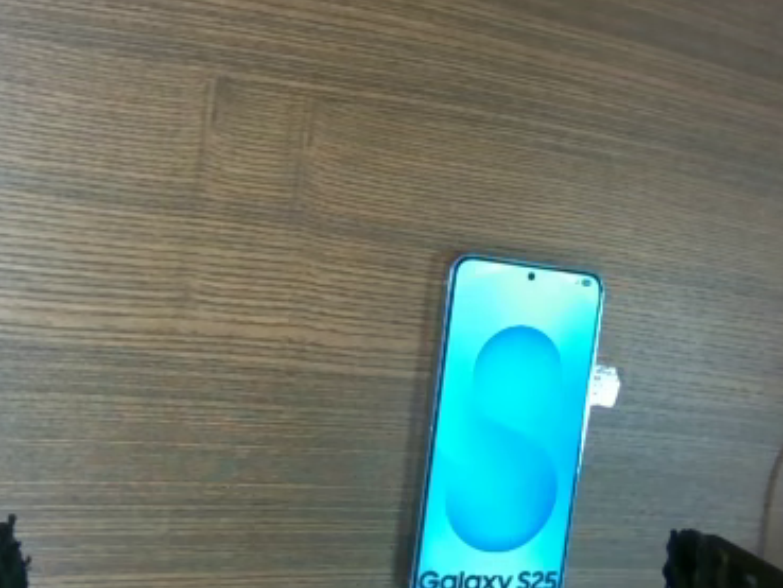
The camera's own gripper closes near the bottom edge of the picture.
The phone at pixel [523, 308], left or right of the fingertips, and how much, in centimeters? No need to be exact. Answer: 7 to the right
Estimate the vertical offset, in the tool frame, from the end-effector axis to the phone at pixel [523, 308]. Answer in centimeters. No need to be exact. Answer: 5 down
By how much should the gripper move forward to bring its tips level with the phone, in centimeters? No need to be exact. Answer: 18
